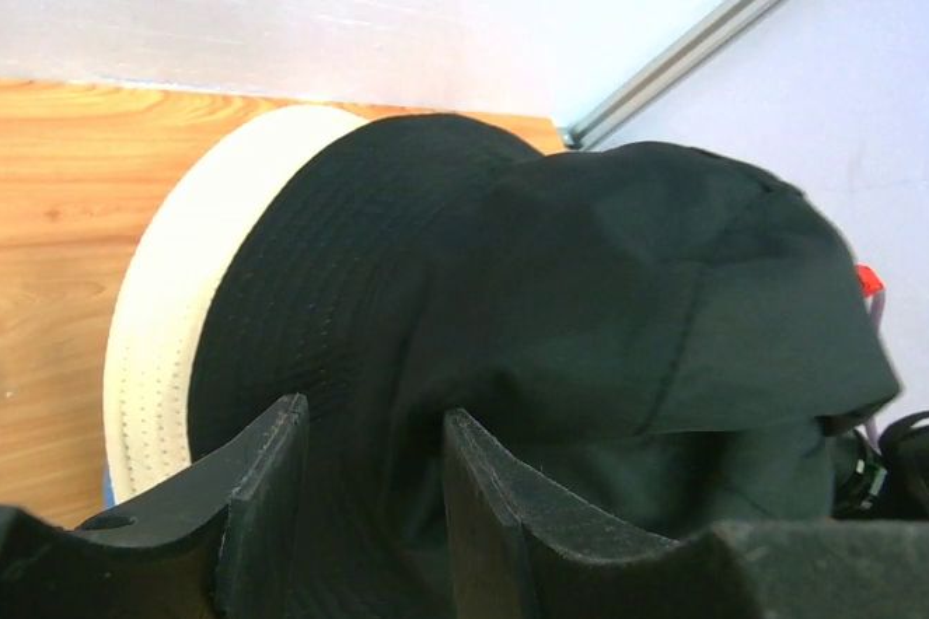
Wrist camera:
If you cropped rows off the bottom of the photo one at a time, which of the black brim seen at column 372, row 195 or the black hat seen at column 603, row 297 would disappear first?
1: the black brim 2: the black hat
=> 2
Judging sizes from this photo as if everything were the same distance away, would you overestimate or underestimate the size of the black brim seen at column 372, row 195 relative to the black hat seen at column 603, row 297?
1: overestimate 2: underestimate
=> 2
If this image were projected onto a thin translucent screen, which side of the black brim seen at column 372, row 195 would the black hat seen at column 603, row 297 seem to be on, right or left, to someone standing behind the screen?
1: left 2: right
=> 1
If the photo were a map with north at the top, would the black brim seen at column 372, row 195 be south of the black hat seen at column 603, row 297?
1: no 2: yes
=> 1
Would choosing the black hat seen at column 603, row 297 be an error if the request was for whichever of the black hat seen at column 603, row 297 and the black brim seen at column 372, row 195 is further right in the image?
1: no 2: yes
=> 1
